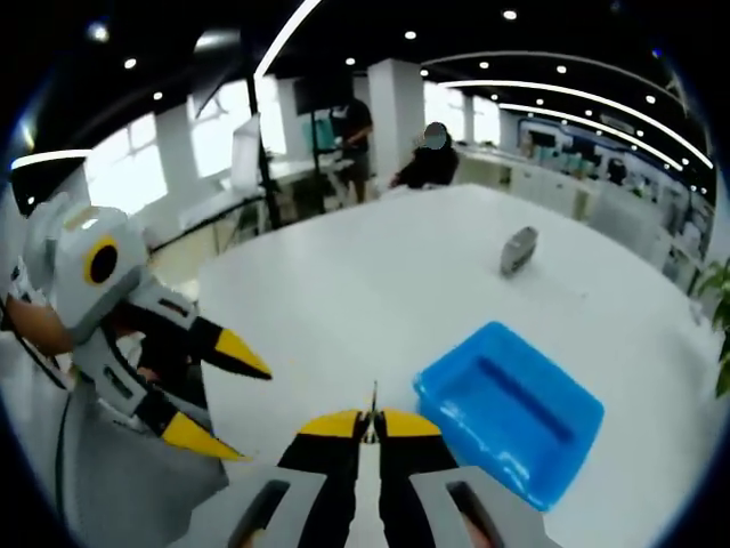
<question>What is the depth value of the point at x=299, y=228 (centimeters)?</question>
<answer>Close to 63.0 centimetres.</answer>
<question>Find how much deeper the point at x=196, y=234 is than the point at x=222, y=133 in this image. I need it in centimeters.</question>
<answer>The point at x=196, y=234 sits 60.2 centimetres further back.</answer>
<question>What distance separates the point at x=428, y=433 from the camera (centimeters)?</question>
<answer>That's 7.8 centimetres.</answer>
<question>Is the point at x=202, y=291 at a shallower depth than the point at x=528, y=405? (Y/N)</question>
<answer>N</answer>
